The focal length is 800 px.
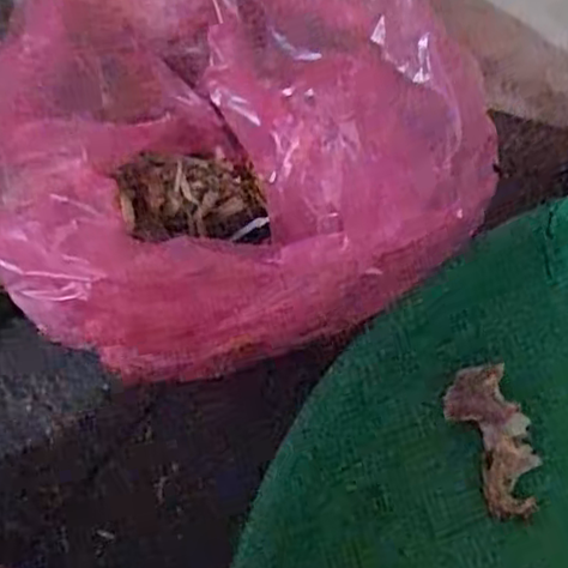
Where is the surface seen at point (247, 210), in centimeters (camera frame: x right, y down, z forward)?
(-2.2, -4.6, 51.0)

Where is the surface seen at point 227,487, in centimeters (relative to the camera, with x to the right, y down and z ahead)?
(-3.0, 10.9, 42.4)

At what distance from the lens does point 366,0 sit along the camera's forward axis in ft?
1.673

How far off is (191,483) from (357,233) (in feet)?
0.535

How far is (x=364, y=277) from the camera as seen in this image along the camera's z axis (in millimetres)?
408

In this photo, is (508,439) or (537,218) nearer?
(508,439)

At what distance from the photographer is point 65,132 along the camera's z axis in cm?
46.2

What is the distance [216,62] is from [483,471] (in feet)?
0.903

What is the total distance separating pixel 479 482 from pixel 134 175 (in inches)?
10.60

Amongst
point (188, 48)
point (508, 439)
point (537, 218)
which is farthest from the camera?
point (188, 48)

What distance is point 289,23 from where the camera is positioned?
1.575 ft

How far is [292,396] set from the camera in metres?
0.437

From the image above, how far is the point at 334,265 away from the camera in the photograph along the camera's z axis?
1.301 feet

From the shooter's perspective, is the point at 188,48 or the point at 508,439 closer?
the point at 508,439

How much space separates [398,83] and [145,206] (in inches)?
6.43

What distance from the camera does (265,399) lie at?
1.447ft

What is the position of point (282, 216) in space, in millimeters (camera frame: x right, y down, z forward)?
(0, -35, 424)

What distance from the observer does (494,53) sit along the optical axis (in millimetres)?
569

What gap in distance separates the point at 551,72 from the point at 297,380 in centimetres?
29.5

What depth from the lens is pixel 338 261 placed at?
1.302ft

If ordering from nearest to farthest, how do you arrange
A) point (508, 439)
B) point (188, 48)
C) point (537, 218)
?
point (508, 439) < point (537, 218) < point (188, 48)

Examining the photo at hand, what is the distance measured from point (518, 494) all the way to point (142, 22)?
385 millimetres
